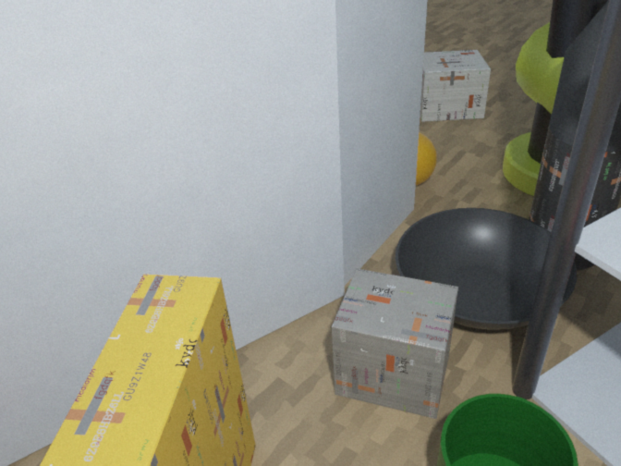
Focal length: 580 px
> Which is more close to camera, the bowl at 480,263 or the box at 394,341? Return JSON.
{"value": "box"}
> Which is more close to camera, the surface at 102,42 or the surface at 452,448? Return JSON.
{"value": "surface at 102,42"}
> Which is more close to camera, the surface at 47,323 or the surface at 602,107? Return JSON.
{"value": "surface at 602,107"}
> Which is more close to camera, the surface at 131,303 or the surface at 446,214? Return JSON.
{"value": "surface at 131,303"}
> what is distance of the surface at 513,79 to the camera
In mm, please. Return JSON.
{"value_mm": 1062}
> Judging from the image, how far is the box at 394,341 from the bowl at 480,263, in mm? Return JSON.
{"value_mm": 240}
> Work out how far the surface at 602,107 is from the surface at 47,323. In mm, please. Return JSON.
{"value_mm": 418}
